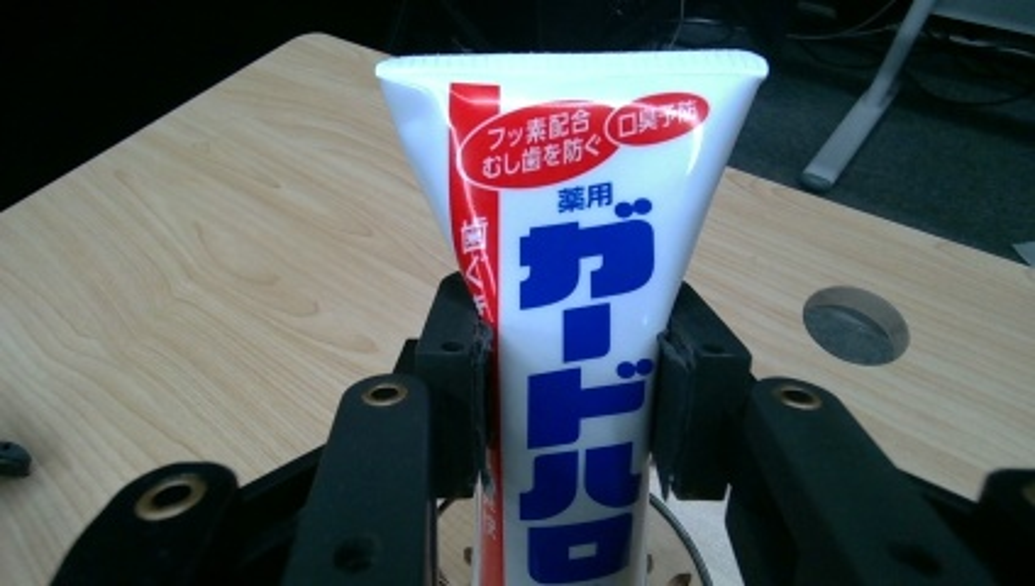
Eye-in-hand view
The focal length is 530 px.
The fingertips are 15.0 centimetres off the table.
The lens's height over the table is 24.4 centimetres.
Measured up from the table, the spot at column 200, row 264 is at 0.0 centimetres.
